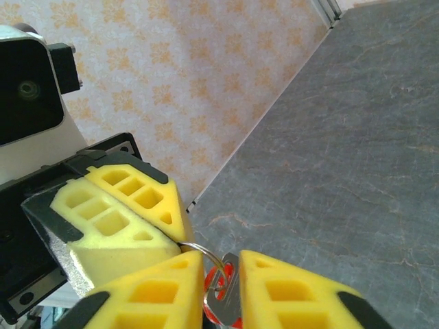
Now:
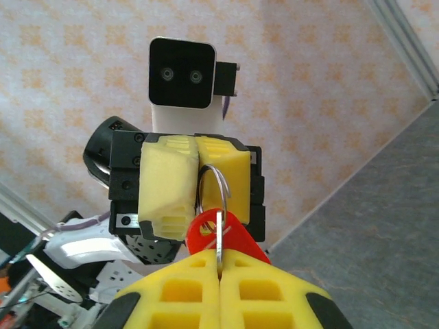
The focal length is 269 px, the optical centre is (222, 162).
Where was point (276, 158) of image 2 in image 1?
[187, 106]
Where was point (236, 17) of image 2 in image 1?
out of view
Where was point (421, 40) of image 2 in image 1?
out of view
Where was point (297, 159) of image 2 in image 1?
[209, 104]
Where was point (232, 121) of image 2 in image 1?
[129, 70]
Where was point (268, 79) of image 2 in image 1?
[163, 15]
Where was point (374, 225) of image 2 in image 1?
[286, 160]
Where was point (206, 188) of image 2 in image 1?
moved
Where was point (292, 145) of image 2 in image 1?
[202, 89]
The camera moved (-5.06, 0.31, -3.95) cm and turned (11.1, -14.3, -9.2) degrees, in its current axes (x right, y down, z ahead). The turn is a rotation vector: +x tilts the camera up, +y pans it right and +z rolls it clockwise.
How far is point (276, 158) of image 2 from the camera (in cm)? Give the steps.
Match in image 1: (187, 106)
Lens distortion: small
With the camera's turn undone = (187, 106) rotated by (-11.1, 14.3, 9.2) degrees = (260, 160)
Parallax in x = 260 - 276 = -16 px
Pixels from centre = 260 - 222 = 38 px
Depth = (focal length * move right - pixels from centre * move ahead) / parallax = (269 * (-5.06) - 38 * (-3.95)) / (-16) = (-1361.14 - (-150.1)) / (-16) = -1211.04 / (-16) = 75.7 cm
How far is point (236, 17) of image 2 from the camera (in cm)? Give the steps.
Match in image 1: out of view, so can't triangulate
Depth ~ 64.9 cm
